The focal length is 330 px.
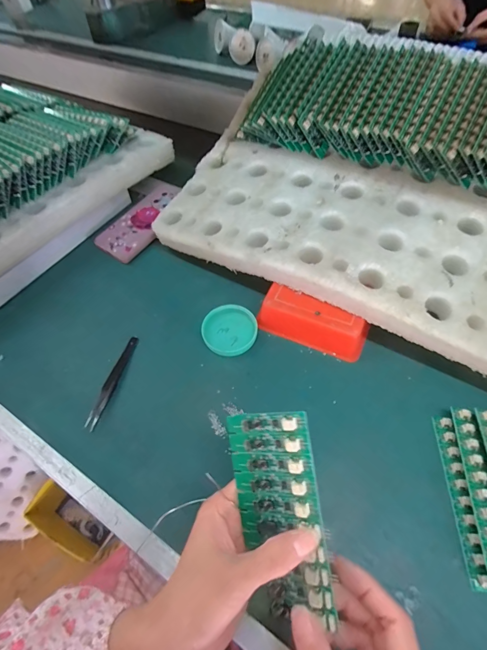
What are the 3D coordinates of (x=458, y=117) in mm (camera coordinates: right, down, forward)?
(247, -237, 378)

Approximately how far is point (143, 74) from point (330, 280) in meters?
0.760

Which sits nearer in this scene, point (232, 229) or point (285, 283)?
point (285, 283)

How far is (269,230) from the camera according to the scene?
405 mm

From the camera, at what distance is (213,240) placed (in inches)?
16.45

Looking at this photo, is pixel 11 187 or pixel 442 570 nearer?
pixel 442 570

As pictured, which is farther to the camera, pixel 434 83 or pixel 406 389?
pixel 434 83

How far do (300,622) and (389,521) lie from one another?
0.137 m

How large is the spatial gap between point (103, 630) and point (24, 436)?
208mm

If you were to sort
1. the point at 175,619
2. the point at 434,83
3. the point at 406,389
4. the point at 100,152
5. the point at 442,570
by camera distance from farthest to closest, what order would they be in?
1. the point at 100,152
2. the point at 434,83
3. the point at 406,389
4. the point at 442,570
5. the point at 175,619

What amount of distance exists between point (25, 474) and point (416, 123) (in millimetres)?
1117

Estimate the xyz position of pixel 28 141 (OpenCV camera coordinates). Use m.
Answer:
(-0.286, -0.243, 0.438)

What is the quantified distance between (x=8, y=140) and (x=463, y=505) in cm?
67.5

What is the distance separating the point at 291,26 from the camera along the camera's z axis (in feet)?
2.718

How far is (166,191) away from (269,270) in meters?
0.268

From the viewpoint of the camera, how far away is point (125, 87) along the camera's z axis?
0.797 metres

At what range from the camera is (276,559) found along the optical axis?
201 mm

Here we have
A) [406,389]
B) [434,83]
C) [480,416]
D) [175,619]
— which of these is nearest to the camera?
[175,619]

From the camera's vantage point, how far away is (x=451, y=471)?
305 millimetres

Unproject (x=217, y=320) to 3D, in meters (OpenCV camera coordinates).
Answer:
(-0.032, -0.006, 0.407)

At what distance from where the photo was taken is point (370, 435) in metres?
0.331

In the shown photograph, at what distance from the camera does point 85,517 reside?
94.4 centimetres

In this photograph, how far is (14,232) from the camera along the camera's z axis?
41.9 cm
